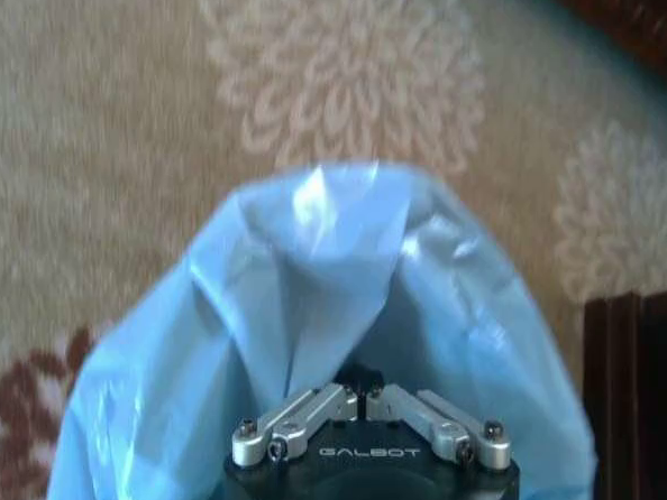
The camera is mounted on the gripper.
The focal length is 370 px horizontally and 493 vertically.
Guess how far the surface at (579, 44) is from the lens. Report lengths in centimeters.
69.8 centimeters.

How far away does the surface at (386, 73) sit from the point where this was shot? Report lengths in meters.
0.548 meters.

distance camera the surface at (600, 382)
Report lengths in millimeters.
507 millimeters.

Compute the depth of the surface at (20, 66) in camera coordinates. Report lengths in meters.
0.401 meters.

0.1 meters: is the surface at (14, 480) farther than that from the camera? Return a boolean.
True

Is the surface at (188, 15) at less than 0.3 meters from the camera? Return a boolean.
False

